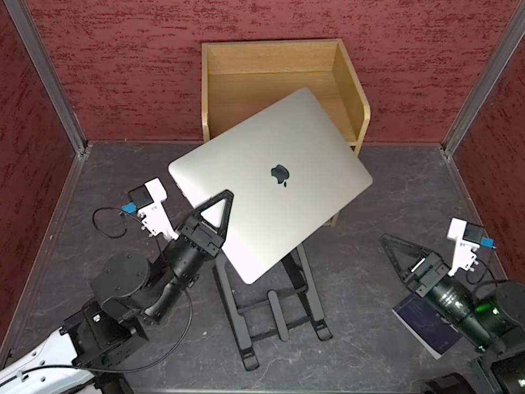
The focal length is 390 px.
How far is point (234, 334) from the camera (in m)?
0.834
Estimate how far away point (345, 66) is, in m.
0.830
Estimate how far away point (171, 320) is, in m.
0.882
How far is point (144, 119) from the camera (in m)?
1.197
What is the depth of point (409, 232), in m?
1.036
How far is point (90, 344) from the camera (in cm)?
47.1
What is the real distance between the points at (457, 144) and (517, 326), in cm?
87.6
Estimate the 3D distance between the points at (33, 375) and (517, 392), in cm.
59.5
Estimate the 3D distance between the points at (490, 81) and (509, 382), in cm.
84.0
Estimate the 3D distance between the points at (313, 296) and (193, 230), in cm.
46.1
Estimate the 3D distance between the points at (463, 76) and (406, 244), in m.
0.718
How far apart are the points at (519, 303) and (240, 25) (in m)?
0.800
